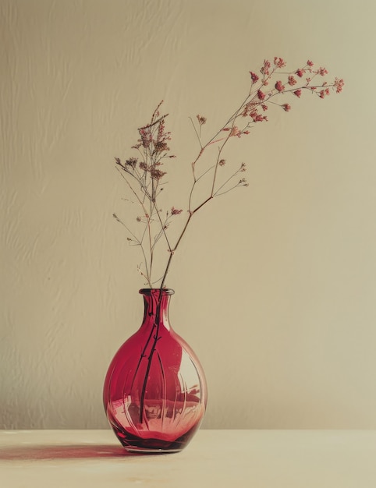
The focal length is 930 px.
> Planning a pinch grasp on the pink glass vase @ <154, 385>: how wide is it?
10.4 cm
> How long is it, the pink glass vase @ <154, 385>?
16.7 cm
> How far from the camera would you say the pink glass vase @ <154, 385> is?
93.7 cm
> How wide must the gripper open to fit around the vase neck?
2.5 cm
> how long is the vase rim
3.7 cm
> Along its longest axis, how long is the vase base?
5.6 cm
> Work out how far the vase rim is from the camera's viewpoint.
97.2 cm
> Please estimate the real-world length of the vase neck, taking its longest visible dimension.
3.8 cm
